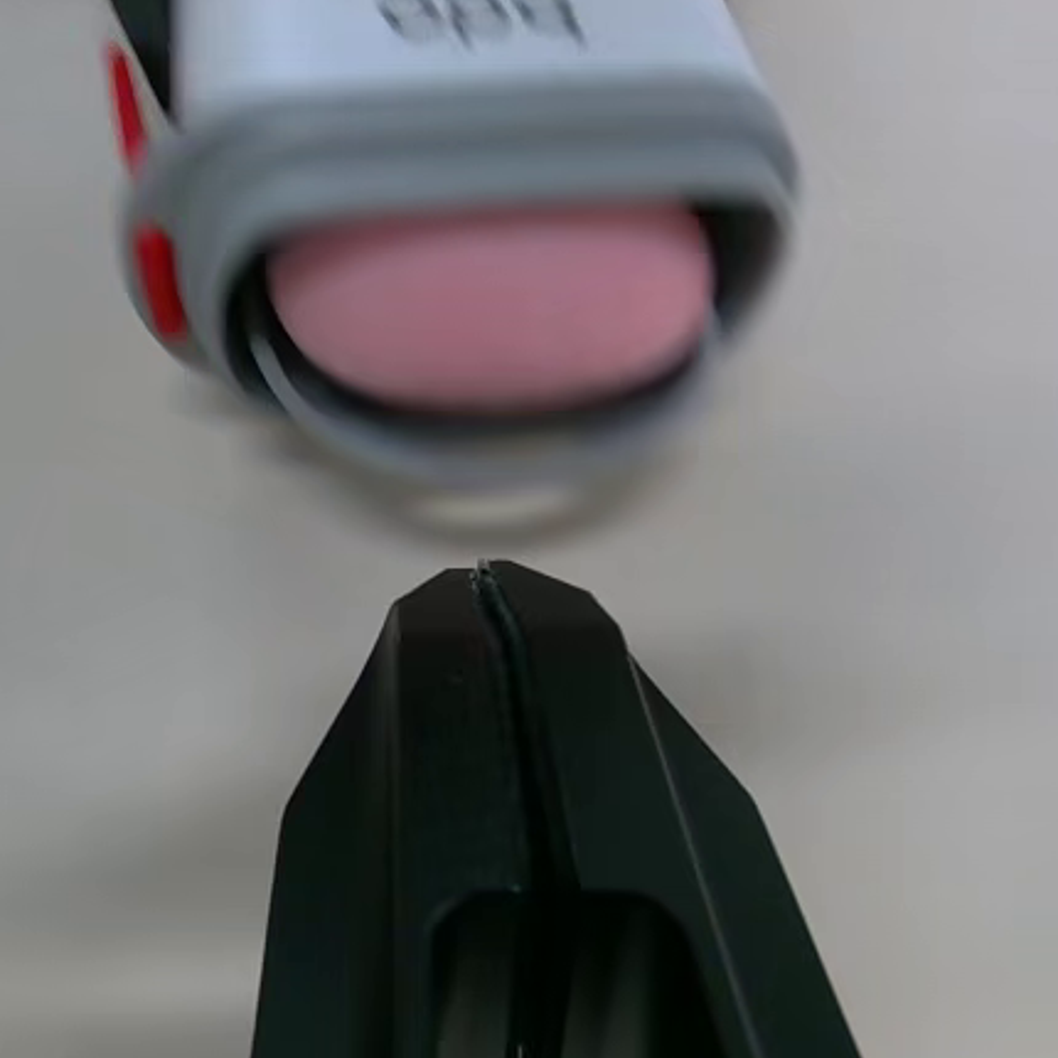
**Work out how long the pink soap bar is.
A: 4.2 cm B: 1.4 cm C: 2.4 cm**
A

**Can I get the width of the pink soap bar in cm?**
1.8 cm.

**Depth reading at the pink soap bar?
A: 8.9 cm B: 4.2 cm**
A

